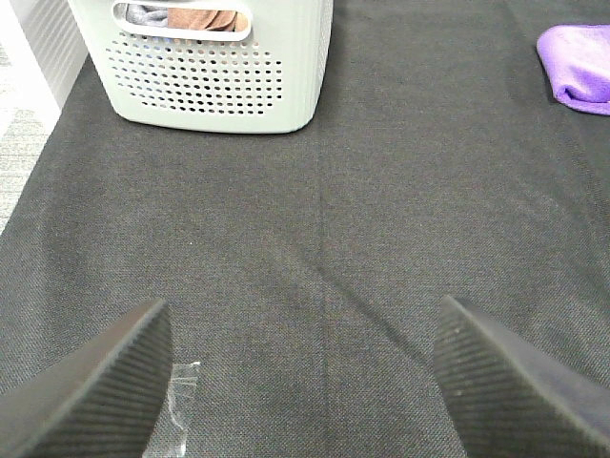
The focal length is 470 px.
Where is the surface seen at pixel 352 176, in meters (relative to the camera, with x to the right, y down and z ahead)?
(0.051, -0.032, 0.487)

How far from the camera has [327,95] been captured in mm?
571

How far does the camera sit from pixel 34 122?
56.7 centimetres

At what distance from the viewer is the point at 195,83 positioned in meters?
0.469

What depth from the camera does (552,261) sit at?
426 mm

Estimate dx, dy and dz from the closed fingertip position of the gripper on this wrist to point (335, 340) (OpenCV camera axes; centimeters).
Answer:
(2.6, 7.3, 25.4)

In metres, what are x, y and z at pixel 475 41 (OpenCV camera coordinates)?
(0.236, -0.229, 0.653)

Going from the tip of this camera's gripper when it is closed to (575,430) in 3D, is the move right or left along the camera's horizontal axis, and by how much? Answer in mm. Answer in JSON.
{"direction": "right", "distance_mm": 37}

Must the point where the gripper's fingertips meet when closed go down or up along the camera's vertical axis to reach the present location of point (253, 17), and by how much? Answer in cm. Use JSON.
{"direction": "up", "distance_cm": 19.7}

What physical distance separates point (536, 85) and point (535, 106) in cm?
4.3

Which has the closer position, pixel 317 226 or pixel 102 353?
pixel 102 353

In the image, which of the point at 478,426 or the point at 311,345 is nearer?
the point at 478,426

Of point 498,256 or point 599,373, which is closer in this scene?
point 599,373

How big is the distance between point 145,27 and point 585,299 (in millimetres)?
449

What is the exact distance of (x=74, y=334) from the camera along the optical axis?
37.3 centimetres

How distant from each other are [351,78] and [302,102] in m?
0.127

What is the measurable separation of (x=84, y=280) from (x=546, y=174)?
461mm

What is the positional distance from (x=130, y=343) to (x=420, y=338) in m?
0.321

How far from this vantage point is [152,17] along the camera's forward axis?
0.424 metres

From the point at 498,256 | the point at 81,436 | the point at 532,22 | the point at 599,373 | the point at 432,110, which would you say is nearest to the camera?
the point at 81,436

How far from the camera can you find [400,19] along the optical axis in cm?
68.5

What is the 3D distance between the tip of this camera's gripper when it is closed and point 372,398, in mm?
256

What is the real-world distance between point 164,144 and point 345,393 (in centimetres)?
31.9

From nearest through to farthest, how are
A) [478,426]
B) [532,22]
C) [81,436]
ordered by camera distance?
[81,436] → [478,426] → [532,22]

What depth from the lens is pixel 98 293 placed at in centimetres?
39.6

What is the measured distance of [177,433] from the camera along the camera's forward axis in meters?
0.329

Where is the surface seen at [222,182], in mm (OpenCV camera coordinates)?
(-82, -26, 479)
